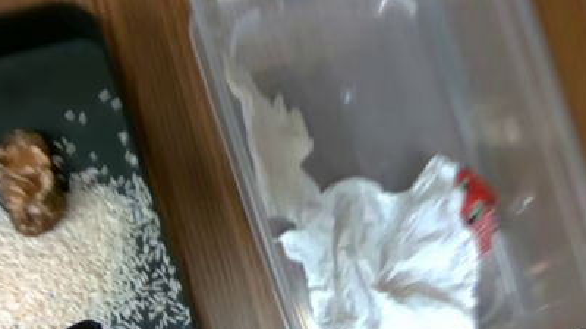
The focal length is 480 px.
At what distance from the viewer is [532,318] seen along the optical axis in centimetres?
34.4

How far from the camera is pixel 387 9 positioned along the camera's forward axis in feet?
1.224

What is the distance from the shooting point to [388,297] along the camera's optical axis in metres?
0.299

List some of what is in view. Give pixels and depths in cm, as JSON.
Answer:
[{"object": "red wrapper", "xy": [476, 202], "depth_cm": 31.0}, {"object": "brown food scrap", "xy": [27, 180], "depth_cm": 31.3}, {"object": "crumpled white napkin", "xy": [388, 268], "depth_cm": 31.6}]

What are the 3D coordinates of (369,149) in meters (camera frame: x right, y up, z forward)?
(0.059, 0.011, 0.359)

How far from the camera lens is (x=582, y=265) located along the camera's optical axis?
27.1cm

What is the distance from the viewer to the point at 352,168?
35.6 centimetres

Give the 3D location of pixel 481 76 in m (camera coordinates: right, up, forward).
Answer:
(0.139, 0.065, 0.341)

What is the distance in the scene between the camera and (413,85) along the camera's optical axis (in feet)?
1.211

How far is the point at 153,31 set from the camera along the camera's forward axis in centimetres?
35.7

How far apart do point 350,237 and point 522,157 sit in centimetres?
13.1

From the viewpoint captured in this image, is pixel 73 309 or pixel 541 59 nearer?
pixel 541 59

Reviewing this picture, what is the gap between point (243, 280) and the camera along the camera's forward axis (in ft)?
1.127

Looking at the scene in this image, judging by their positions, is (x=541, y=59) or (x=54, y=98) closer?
(x=541, y=59)

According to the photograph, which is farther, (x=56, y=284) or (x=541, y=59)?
(x=56, y=284)

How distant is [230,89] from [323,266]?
132mm

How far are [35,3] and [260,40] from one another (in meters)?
0.155

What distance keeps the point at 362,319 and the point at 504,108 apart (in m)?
0.175
